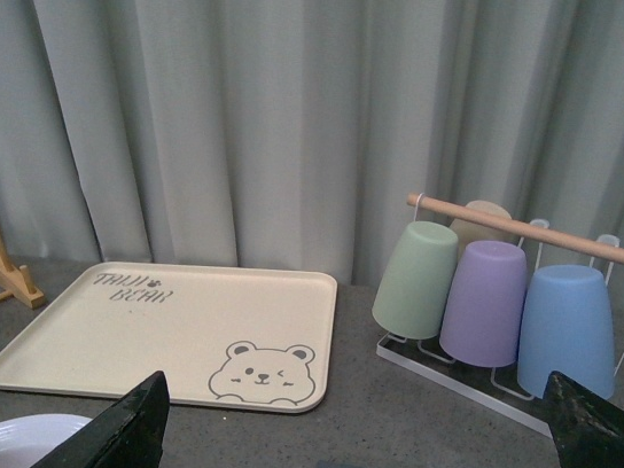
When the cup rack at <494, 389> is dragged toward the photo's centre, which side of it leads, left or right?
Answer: left
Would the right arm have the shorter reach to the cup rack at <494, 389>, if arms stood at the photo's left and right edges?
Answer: yes
